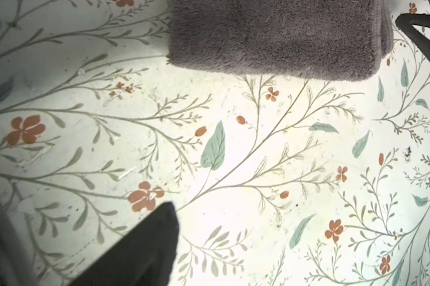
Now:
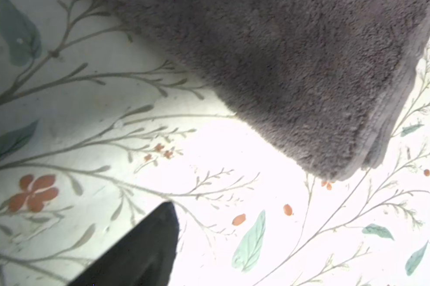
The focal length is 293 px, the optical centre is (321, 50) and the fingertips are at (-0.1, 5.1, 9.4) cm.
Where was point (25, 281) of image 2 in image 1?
[37, 191]
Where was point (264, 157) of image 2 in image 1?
[212, 82]
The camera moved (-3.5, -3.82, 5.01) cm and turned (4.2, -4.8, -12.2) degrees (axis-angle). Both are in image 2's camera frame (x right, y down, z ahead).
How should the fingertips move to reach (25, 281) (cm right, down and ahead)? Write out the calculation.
Match in image 1: (37, 191)
Lens distortion: small
With the camera's turn undone = (37, 191) rotated by (-4.2, 4.8, 12.2) degrees = (50, 147)
Shift in y = 147 - 281 = -134 px
Pixels from centre = 147 - 50 = 97 px
Depth = (focal length · move down - pixels from centre · move ahead) / shift = (293 · (-3.82) - 97 · 5.01) / (-134) = (-1119.26 - 485.97) / (-134) = -1605.23 / (-134) = 12.0 cm
Right of the camera ≈ -12.2 cm
Down from the camera ≈ 8.9 cm
Offset = (right, down, depth) - fingertips = (-12.2, 8.9, 12.0) - (-0.1, 5.1, 9.4) = (-12.1, 3.8, 2.6) cm
Between the fingers? no
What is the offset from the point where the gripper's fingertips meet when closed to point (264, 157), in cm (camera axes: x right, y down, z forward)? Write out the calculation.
Match in image 1: (212, 82)
Lens distortion: small
With the camera's turn undone = (212, 82) rotated by (-4.2, 4.8, 12.2) degrees = (232, 82)
Shift in y = 82 - 157 = -75 px
Pixels from centre = 82 - 50 = 32 px
Depth = (focal length · move down - pixels from centre · move ahead) / shift = (293 · (-3.82) - 32 · 5.01) / (-75) = (-1119.26 - 160.32) / (-75) = -1279.58 / (-75) = 17.1 cm
Right of the camera ≈ -3.3 cm
Down from the camera ≈ 5.8 cm
Offset = (right, down, depth) - fingertips = (-3.3, 5.8, 17.1) - (-0.1, 5.1, 9.4) = (-3.2, 0.7, 7.7) cm
Between the fingers? no
